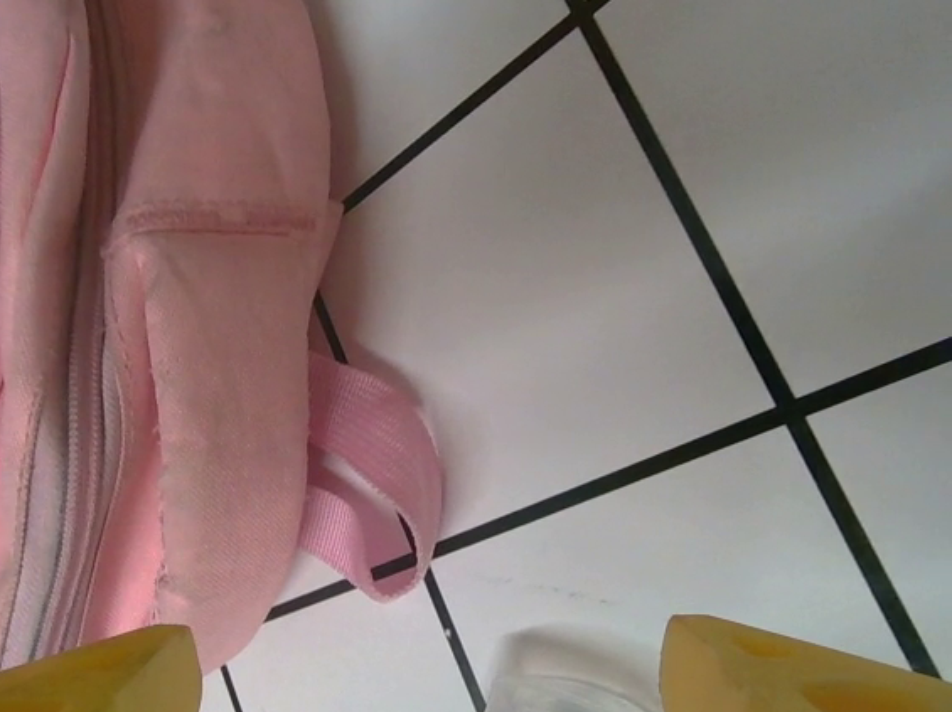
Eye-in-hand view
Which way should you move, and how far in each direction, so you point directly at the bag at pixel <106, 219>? 0.072 m to the left / 0.044 m up
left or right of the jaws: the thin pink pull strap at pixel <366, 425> left
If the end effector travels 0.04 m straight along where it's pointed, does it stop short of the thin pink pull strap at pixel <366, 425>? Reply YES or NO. YES
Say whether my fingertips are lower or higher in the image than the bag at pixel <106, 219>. lower
